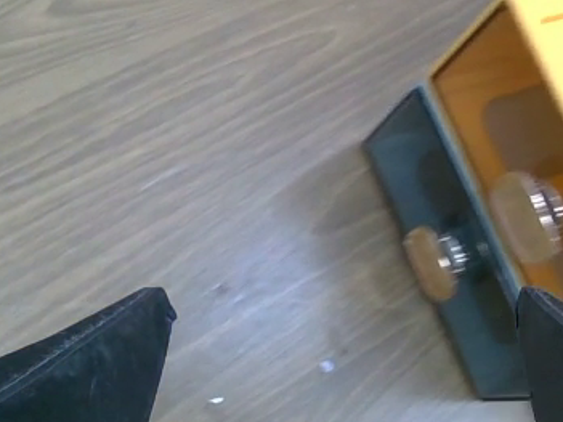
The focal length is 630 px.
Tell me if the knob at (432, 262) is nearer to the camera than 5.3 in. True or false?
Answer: false
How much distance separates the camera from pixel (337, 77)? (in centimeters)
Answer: about 37.5 cm
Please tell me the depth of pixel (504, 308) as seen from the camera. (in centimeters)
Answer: about 29.2 cm
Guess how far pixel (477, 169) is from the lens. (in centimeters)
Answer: about 28.0 cm
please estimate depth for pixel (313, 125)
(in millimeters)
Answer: about 361 mm
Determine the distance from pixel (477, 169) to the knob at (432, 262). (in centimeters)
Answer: about 5.3 cm
